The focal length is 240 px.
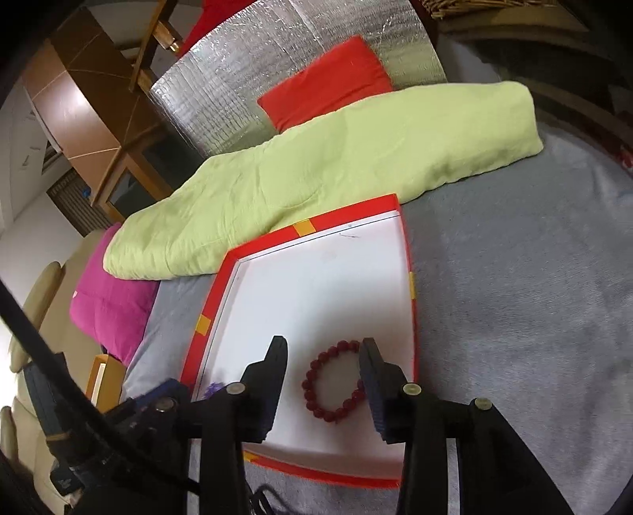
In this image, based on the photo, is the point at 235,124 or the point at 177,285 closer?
the point at 177,285

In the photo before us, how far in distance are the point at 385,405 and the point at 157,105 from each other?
1.163m

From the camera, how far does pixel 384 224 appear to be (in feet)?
0.863

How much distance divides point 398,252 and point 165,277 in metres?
0.422

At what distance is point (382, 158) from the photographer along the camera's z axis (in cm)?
26.9

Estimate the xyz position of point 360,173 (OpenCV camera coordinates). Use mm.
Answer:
(50, -133, 285)

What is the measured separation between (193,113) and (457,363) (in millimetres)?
1066

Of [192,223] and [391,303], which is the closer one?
[391,303]

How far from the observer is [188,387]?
0.253m

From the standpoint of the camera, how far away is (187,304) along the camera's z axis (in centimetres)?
40.4

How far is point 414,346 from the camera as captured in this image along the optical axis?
0.161 meters

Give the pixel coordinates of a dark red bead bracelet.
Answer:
(330, 382)

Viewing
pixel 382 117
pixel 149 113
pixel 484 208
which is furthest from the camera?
pixel 149 113

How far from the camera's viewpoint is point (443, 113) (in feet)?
0.717

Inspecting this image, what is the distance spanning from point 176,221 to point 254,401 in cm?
46.5

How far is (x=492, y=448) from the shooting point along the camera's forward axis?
0.150ft

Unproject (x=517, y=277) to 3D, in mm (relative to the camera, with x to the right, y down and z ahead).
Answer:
(167, -2, 157)

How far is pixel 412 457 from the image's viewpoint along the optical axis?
49 millimetres
